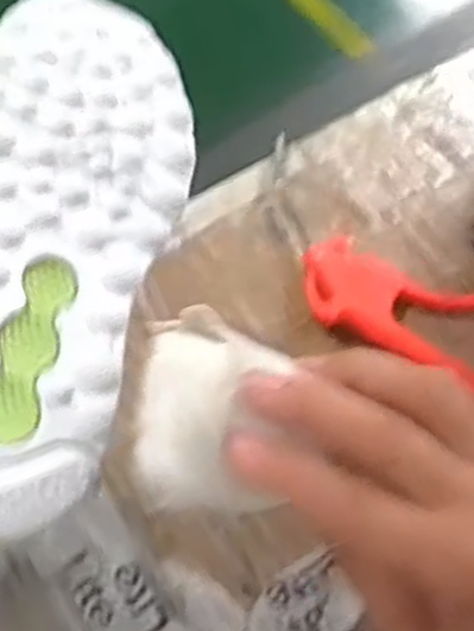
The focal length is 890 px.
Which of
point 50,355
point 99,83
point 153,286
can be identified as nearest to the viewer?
point 50,355

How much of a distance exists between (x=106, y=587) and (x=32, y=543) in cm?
4.7

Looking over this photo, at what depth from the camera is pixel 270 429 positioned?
0.285 m

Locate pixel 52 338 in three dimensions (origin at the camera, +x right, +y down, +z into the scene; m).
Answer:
(-0.071, 0.009, 0.342)

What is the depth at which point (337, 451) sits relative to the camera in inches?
11.18

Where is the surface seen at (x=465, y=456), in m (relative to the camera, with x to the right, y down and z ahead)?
(0.072, 0.044, 0.294)

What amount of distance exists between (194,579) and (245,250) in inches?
8.25

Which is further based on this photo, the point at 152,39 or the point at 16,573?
the point at 16,573

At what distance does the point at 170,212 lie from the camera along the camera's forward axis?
14.96 inches

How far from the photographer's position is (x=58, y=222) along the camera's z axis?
1.169ft

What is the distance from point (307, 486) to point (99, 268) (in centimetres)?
12.8

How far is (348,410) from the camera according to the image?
0.286 m

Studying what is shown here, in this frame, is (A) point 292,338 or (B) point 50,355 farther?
(A) point 292,338

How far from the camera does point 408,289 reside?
59.7 centimetres

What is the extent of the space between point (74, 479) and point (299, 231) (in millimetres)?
323

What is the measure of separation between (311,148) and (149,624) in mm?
336

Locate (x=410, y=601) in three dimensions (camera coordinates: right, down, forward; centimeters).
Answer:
(5.4, 9.0, 29.2)

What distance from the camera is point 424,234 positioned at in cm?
62.8

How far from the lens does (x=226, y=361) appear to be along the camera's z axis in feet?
0.991

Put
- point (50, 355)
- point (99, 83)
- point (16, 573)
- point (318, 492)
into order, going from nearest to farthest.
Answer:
point (318, 492) → point (50, 355) → point (99, 83) → point (16, 573)

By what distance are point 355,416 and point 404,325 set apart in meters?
0.317

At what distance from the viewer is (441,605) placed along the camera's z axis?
0.960ft

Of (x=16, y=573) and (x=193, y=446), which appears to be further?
(x=16, y=573)
